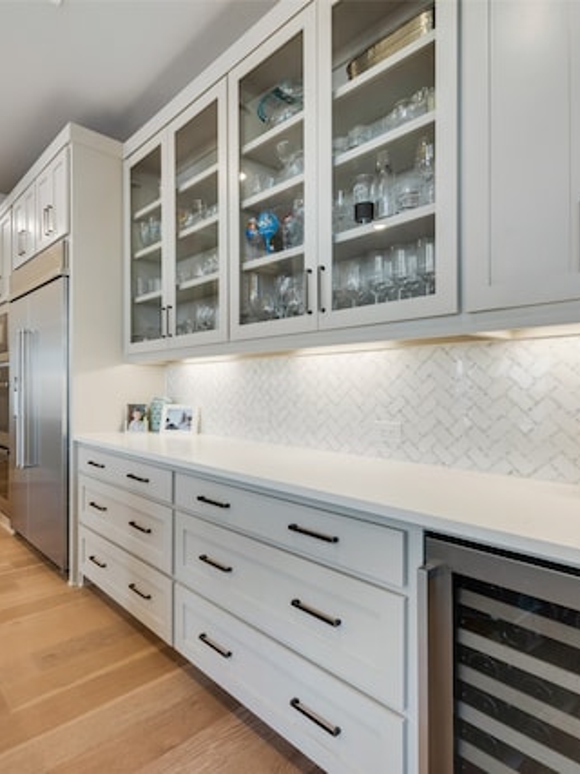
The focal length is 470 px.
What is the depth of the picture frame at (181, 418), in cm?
285.7
